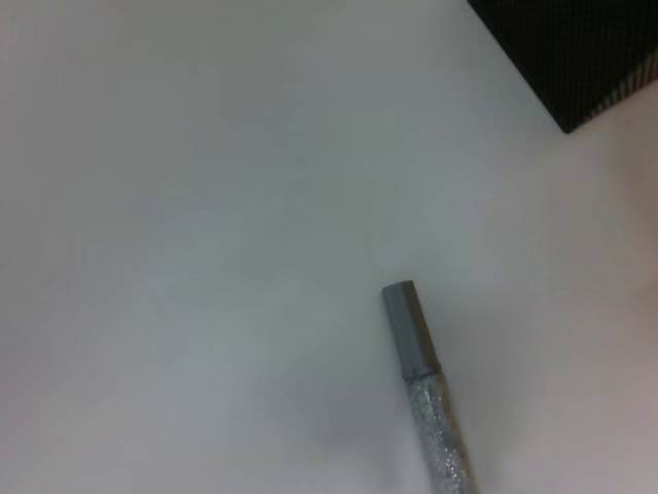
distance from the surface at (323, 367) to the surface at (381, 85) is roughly 11 centimetres
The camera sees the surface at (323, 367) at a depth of 22 centimetres.
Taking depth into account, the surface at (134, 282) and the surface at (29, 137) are 7 centimetres apart.
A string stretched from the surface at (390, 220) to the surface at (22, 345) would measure 14 centimetres.
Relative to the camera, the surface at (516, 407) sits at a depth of 22 centimetres.
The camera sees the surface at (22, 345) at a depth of 22 centimetres.
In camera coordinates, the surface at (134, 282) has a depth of 22 centimetres.
